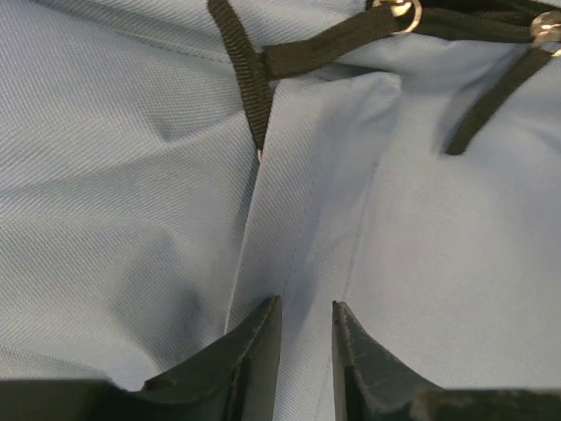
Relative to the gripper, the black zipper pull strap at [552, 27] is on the right.
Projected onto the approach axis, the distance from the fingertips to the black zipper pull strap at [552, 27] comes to 5.7 centimetres.
